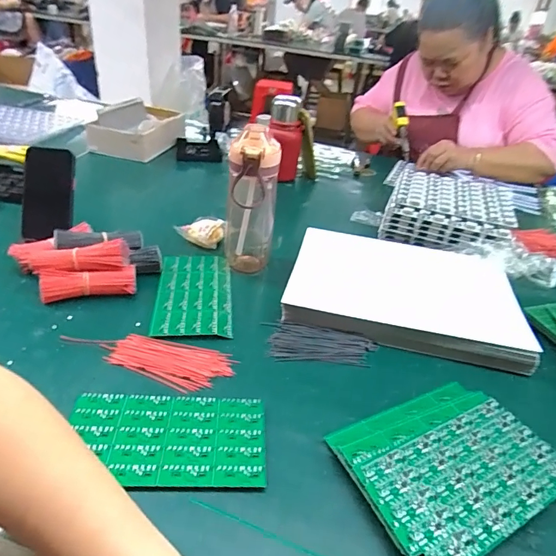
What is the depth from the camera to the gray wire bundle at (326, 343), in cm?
55.4
